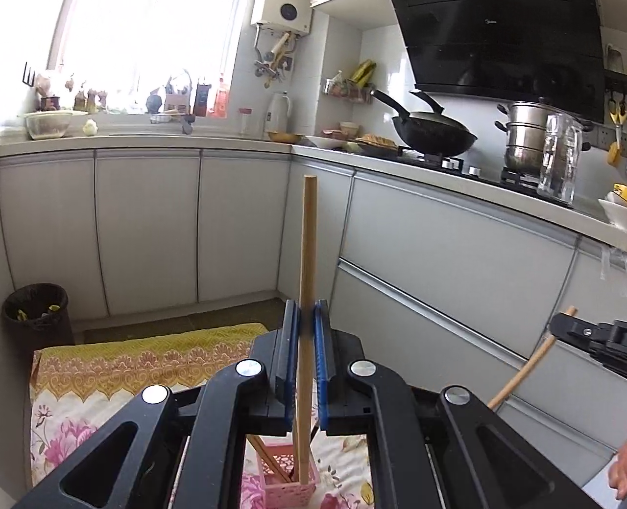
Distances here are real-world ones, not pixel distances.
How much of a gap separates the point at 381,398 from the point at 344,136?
5.203 feet

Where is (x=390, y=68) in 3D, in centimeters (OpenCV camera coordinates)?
(42.9, -101.0, 138.6)

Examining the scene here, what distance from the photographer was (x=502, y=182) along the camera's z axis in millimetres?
770

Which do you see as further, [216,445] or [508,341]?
[508,341]

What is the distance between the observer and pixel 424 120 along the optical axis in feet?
2.96

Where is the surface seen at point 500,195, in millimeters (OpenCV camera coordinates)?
(435, -131, 595)

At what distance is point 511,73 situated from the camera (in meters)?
0.83

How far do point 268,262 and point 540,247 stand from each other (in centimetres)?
113.2

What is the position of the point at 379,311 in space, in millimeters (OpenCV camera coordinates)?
(218, 189, 976)

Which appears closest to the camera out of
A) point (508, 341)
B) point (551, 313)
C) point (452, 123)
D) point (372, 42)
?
point (551, 313)

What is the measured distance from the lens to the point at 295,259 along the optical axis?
52.65 inches

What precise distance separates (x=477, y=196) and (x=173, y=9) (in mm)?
1819

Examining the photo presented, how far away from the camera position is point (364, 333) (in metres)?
1.04

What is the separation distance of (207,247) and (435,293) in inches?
34.59

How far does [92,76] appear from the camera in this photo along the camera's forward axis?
1.03m

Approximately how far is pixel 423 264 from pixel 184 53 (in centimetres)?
164.8

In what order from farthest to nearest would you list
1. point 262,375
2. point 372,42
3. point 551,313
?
point 372,42
point 551,313
point 262,375

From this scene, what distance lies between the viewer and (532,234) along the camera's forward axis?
56.1 cm

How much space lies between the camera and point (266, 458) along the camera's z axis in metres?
0.34

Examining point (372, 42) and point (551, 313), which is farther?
point (372, 42)

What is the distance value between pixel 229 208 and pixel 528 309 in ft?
3.58

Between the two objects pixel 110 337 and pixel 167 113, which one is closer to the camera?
pixel 110 337

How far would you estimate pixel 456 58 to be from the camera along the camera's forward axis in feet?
3.15
